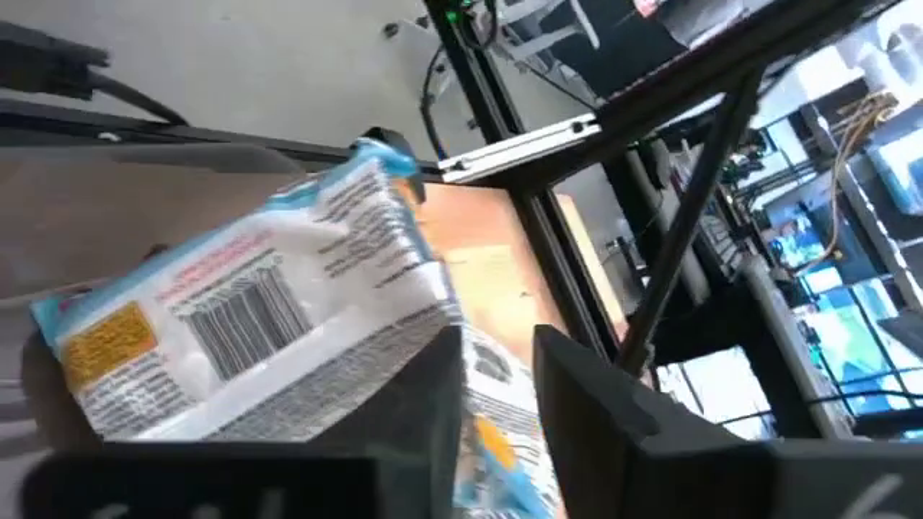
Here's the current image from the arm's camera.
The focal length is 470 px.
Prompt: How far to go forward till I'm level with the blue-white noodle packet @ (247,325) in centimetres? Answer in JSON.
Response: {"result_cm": 2.8}

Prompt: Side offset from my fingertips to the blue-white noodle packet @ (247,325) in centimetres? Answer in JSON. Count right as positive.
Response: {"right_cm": -7.4}

